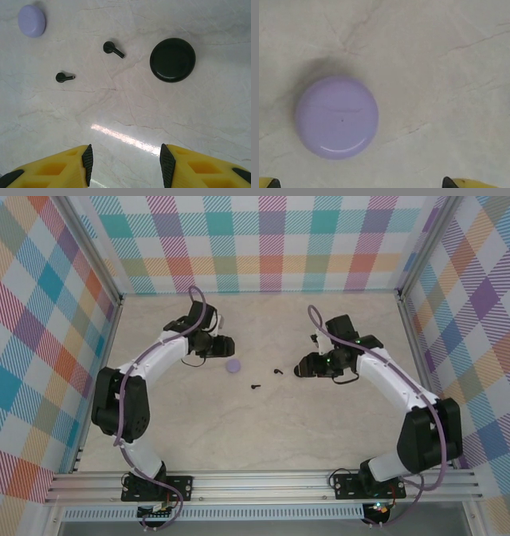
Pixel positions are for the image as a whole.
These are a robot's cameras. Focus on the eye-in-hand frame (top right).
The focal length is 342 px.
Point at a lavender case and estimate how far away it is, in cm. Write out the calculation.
Location: (336, 117)
Edge pixels: (294, 117), (378, 117)
Apparent span = 378 - 294 = 84 px
True span ≈ 4.9 cm
Distance = focal length · true span / apparent span = 342 · 4.9 / 84 = 20.0 cm
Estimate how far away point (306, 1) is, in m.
0.210
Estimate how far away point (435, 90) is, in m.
0.236
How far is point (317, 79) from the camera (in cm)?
21.1
